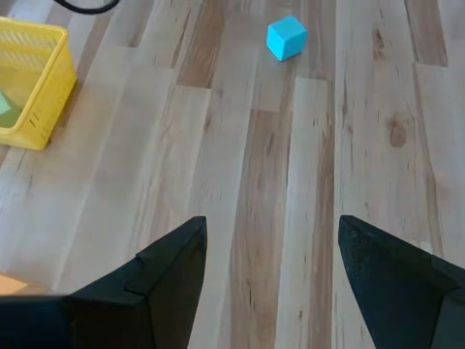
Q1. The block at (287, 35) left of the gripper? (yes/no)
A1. No.

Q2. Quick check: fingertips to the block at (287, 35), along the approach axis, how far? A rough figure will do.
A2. Approx. 11 in.

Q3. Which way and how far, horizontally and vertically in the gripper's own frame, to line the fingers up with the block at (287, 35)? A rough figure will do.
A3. Right by 1 in; up by 3 in.

